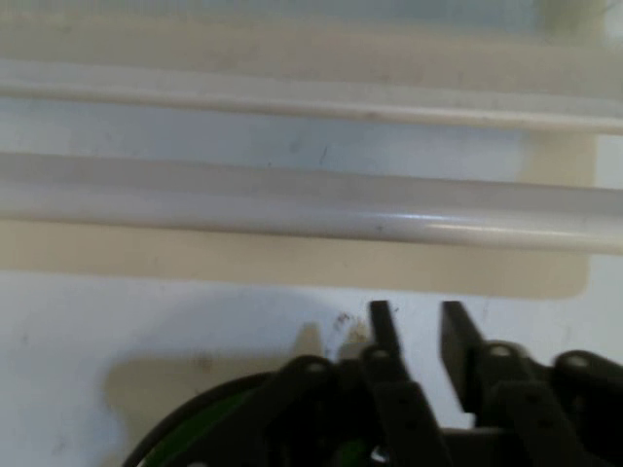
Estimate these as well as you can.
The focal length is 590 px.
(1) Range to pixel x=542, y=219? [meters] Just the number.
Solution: 0.191
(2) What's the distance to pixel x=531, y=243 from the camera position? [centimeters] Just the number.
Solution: 19.2
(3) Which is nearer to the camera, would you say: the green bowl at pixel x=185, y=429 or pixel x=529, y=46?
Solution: pixel x=529, y=46
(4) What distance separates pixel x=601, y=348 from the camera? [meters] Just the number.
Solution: 0.300
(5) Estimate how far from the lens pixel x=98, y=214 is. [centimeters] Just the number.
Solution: 19.0
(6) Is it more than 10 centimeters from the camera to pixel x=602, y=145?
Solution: yes
